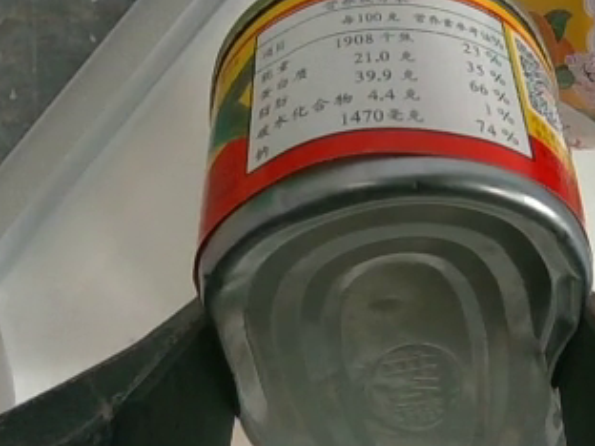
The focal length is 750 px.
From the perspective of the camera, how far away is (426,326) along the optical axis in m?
0.101

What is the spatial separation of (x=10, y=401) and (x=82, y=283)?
3.0cm

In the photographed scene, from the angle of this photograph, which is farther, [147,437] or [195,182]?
[195,182]

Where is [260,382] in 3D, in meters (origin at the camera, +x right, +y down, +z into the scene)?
(-0.005, 0.023, 0.113)

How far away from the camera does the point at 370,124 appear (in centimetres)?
8.9

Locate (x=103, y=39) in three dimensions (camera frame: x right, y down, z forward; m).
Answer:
(-0.118, -0.115, 0.480)

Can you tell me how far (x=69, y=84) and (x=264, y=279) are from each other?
407 mm

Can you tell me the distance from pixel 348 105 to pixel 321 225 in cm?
1.5

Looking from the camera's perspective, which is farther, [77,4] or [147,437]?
[77,4]

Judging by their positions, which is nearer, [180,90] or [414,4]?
[414,4]

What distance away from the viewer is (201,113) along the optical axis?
194 millimetres

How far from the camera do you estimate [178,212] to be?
7.59 inches

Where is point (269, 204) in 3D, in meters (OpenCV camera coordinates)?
(-0.003, -0.002, 0.088)

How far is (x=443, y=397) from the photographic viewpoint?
4.34 inches

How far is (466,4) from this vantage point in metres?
0.103

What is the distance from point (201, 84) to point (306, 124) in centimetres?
10.7

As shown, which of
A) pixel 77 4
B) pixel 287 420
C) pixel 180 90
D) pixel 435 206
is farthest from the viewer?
pixel 77 4

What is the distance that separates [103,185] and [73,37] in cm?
31.9

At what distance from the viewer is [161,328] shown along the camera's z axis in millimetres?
120

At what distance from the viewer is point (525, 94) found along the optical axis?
98 millimetres

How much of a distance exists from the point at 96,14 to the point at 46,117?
75 mm

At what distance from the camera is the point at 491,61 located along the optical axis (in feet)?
0.319

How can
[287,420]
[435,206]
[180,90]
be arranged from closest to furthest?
[435,206] < [287,420] < [180,90]
